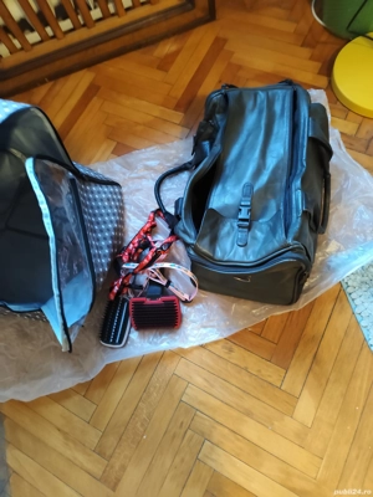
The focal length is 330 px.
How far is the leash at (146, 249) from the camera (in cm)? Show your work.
Endpoints: (167, 223), (109, 299)
Physical size ≈ 27.7 cm
Apparent size = √((167 − 109)² + (299 − 223)²) = 96 px
Distance = focal length × physical size ÷ apparent size = 330 × 27.7 ÷ 96 = 95.2 cm
